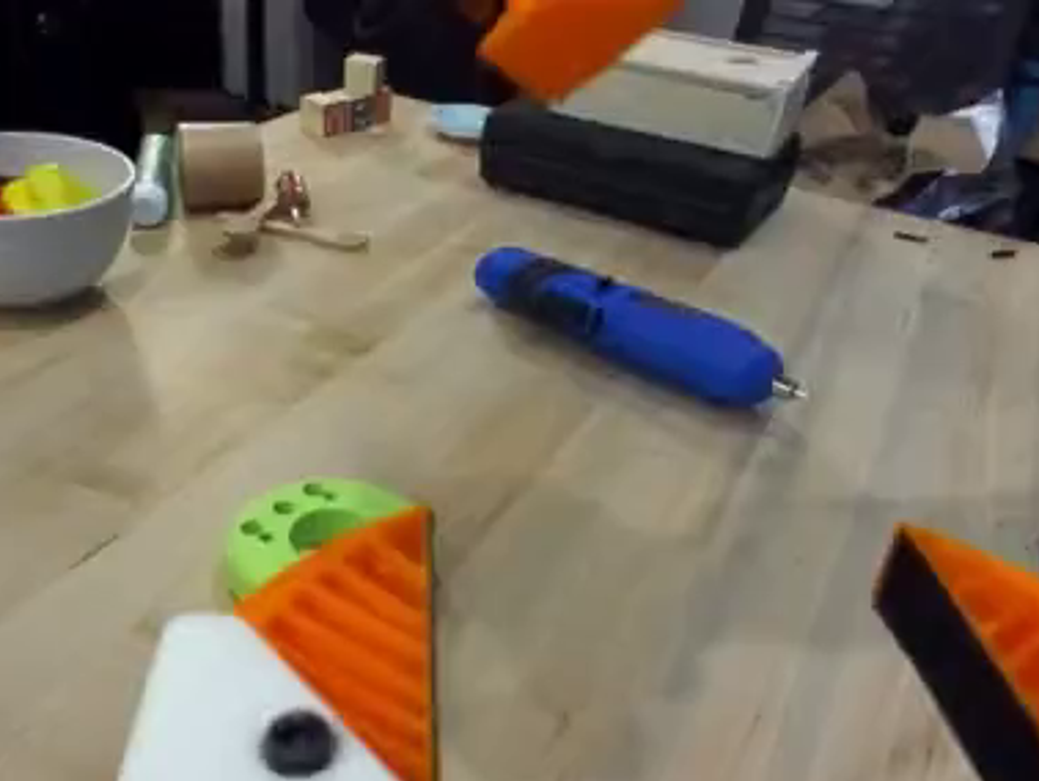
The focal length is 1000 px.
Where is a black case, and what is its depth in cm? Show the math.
Pixel: (691, 191)
Edges: (482, 155), (782, 195)
Apparent size = √((782 − 482)² + (195 − 155)²) = 303 px
Physical size ≈ 24.4 cm
Distance from the camera = focal length × physical size ÷ apparent size = 1000 × 24.4 ÷ 303 = 80.5 cm
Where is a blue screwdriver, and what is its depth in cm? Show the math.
Pixel: (655, 334)
Edges: (478, 264), (805, 395)
Apparent size = √((805 − 478)² + (395 − 264)²) = 352 px
Physical size ≈ 21.7 cm
Distance from the camera = focal length × physical size ÷ apparent size = 1000 × 21.7 ÷ 352 = 61.6 cm
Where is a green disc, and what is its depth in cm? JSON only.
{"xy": [311, 510], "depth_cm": 43.5}
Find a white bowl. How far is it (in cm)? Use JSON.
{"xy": [1, 259], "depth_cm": 55.4}
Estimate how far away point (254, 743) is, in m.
0.132
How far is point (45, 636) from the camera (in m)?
0.392
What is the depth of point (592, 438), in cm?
53.9
